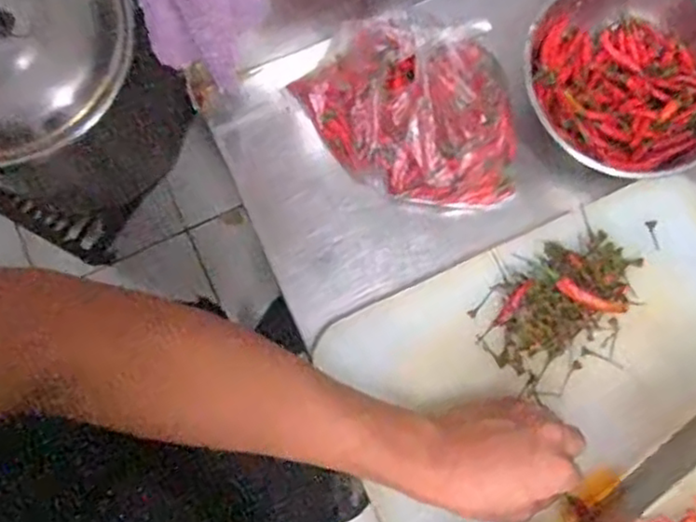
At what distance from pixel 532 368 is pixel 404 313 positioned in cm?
10.7

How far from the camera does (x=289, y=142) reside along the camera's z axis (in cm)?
57.9

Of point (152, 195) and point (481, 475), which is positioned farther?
point (152, 195)

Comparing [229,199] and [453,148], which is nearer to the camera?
[453,148]

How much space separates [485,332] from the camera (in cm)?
51.3

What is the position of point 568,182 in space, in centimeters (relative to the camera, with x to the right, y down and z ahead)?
(18.4, -6.5, 54.5)

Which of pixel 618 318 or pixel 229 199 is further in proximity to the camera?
pixel 229 199

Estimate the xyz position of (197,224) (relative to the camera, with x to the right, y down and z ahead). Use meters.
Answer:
(-0.303, -0.075, 1.376)

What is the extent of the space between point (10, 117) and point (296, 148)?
608mm

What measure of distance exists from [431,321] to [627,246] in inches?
6.59

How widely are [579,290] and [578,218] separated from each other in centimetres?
6.1

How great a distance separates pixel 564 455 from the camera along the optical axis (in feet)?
1.367

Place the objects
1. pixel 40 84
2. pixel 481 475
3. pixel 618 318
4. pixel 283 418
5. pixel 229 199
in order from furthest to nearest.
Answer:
pixel 229 199
pixel 40 84
pixel 618 318
pixel 481 475
pixel 283 418

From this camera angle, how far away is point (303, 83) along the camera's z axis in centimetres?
57.5

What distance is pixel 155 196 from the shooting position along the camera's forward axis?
137.0 centimetres

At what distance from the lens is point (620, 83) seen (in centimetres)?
55.1

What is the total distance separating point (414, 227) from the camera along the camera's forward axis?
0.556 meters

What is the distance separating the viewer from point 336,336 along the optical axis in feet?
1.708

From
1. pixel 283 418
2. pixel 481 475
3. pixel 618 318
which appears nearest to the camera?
pixel 283 418

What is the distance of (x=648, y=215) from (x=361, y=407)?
0.949 feet

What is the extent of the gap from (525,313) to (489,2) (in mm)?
293

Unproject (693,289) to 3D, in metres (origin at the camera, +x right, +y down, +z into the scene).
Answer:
(0.275, 0.022, 0.515)

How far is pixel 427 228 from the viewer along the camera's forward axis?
555 millimetres
